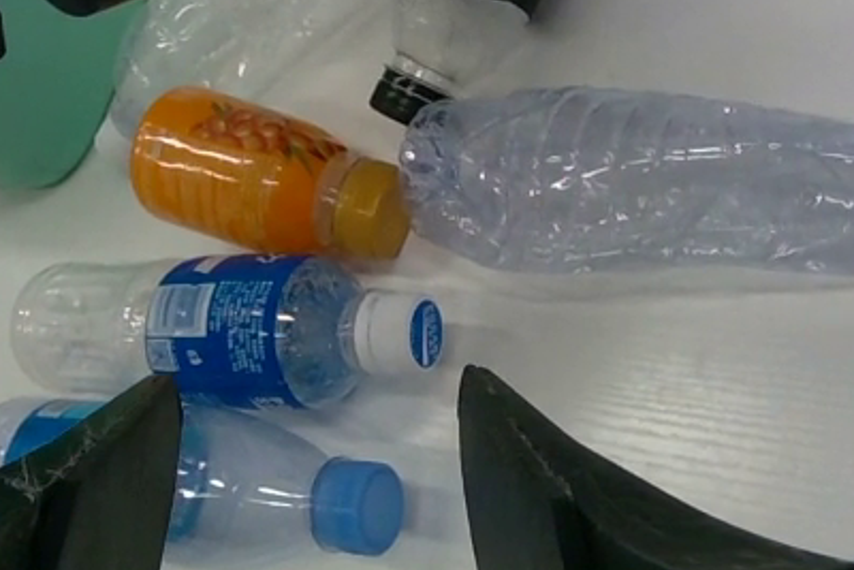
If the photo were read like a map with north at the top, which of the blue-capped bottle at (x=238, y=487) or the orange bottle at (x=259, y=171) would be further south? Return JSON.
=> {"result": "the blue-capped bottle"}
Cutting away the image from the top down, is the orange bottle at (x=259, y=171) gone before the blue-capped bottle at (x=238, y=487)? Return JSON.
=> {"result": "yes"}
